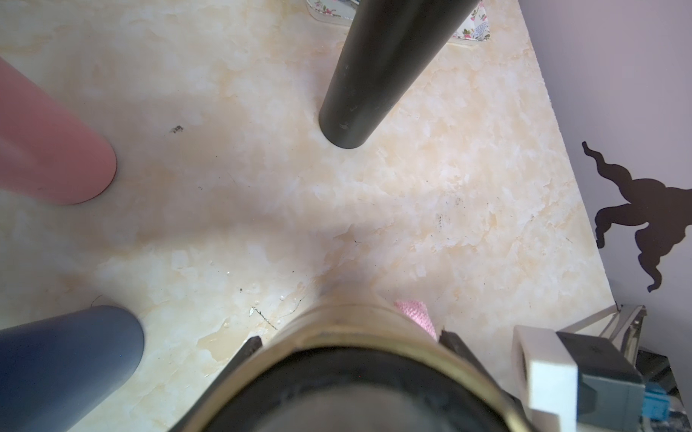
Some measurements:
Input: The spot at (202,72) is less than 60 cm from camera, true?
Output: yes
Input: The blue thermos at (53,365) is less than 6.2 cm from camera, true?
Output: no
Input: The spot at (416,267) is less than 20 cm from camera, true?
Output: no
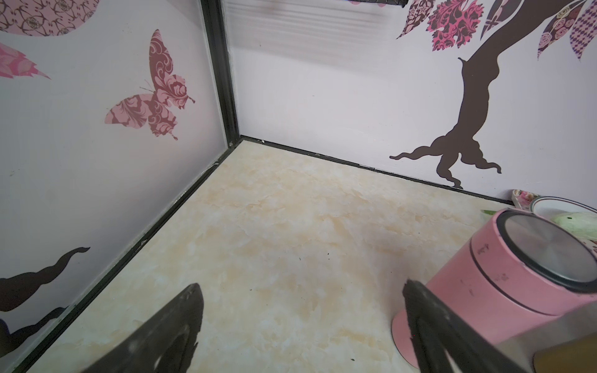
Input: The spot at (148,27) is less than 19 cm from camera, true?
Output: no
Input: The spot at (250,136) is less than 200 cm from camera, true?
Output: yes
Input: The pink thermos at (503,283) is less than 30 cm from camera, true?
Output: yes
